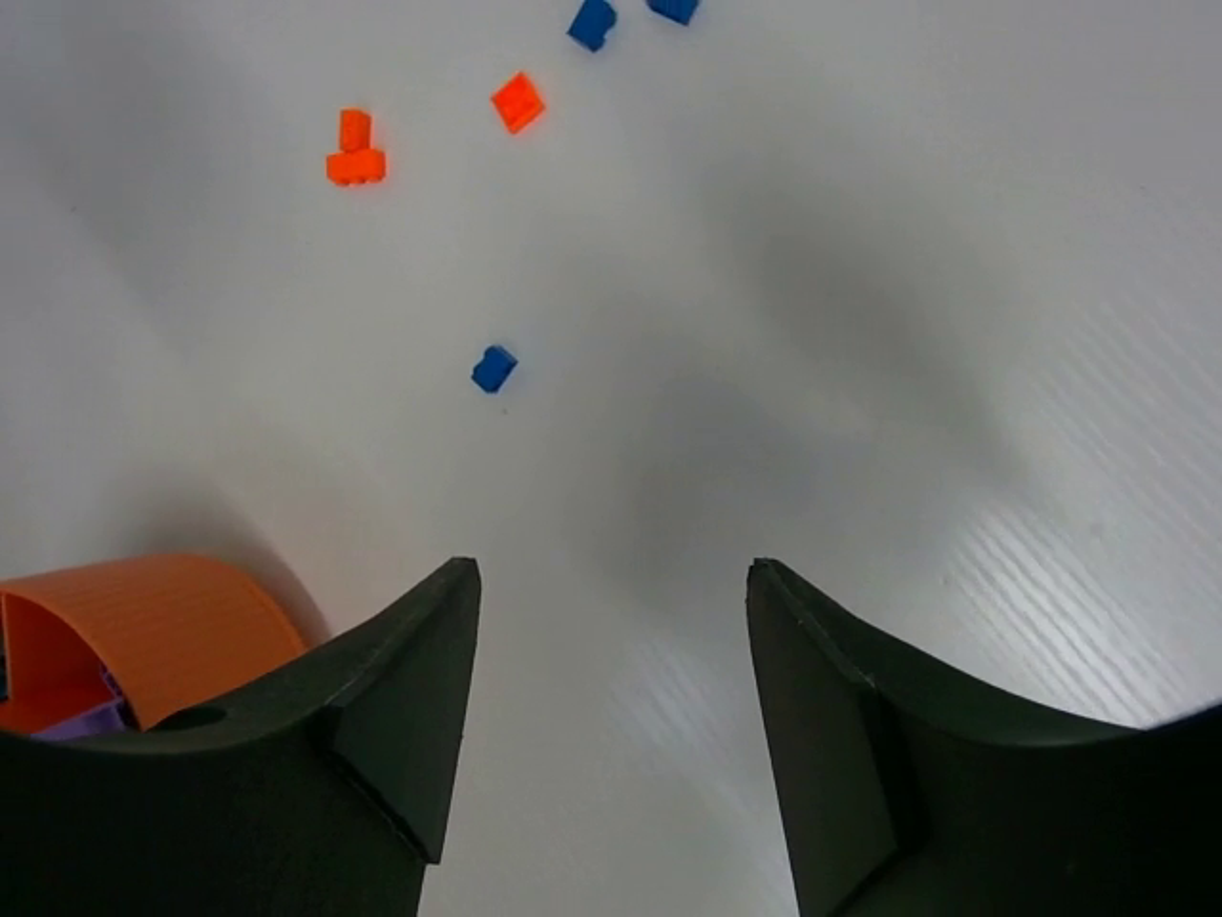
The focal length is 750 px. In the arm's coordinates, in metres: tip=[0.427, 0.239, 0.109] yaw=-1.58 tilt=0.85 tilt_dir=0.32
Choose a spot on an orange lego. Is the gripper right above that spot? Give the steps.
Orange lego: pixel (520, 104)
Where the gripper would land: (735, 506)
Offset right in the picture ≈ -0.080 m
Offset up in the picture ≈ 0.148 m
Picture right, in the arm's axes = (cos(yaw), sin(yaw)) = (cos(-1.58), sin(-1.58)) = (-0.009, -1.000)
Picture up, in the arm's axes = (-sin(yaw), cos(yaw)) = (1.000, -0.009)
Move = offset right × picture right + offset up × picture up = -0.080 × (-0.009, -1.000) + 0.148 × (1.000, -0.009) = (0.149, 0.079) m
Target = tip + move = (0.427, 0.239) + (0.149, 0.079) = (0.576, 0.318) m
Length of the move = √(0.149² + 0.079²) = 0.169 m
Lined up (within 0.02 m)? 0.169 ≥ 0.02, so no
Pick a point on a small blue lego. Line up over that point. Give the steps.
Small blue lego: pixel (489, 373)
Where the gripper would land: (735, 506)
Offset right in the picture ≈ -0.093 m
Offset up in the picture ≈ 0.048 m
Picture right, in the arm's axes = (cos(yaw), sin(yaw)) = (cos(-1.58), sin(-1.58)) = (-0.009, -1.000)
Picture up, in the arm's axes = (-sin(yaw), cos(yaw)) = (1.000, -0.009)
Move = offset right × picture right + offset up × picture up = -0.093 × (-0.009, -1.000) + 0.048 × (1.000, -0.009) = (0.049, 0.093) m
Target = tip + move = (0.427, 0.239) + (0.049, 0.093) = (0.476, 0.332) m
Length of the move = √(0.049² + 0.093²) = 0.105 m
Already lined up (within 0.02 m)? 0.105 ≥ 0.02, so no
